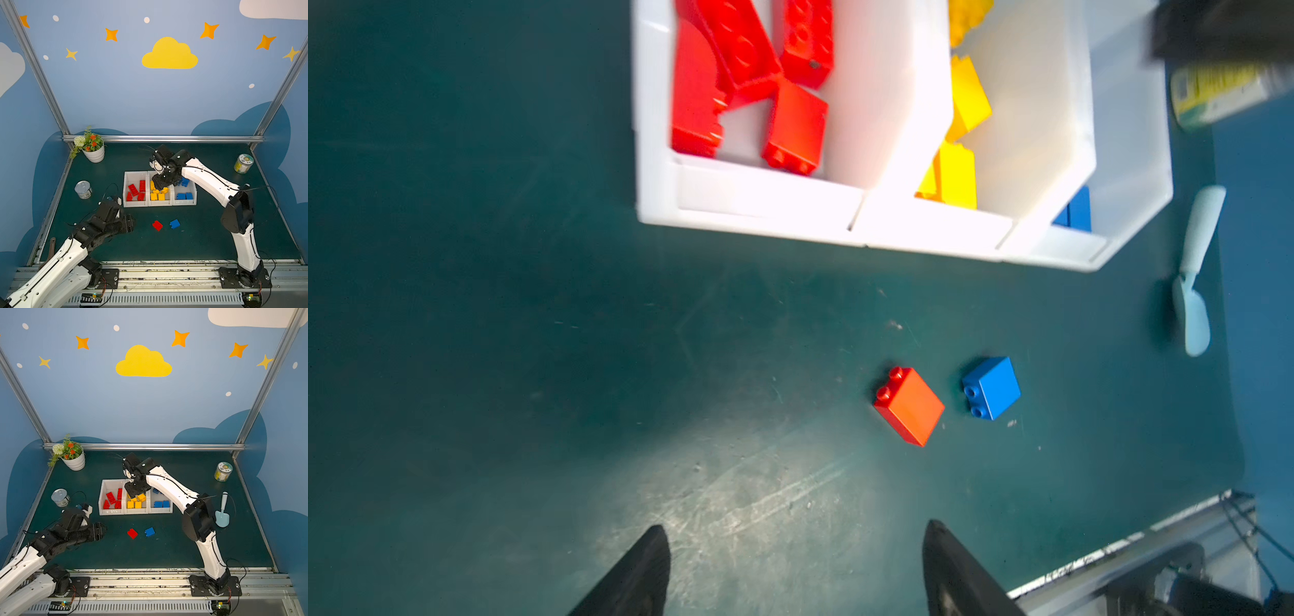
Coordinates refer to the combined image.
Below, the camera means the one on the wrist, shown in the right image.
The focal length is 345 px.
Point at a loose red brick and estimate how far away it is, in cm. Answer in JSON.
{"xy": [908, 406], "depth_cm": 22.1}
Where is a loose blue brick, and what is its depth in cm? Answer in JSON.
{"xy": [990, 387], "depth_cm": 25.5}
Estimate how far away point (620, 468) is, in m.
0.16
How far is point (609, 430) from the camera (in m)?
0.16
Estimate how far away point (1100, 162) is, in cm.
28.0
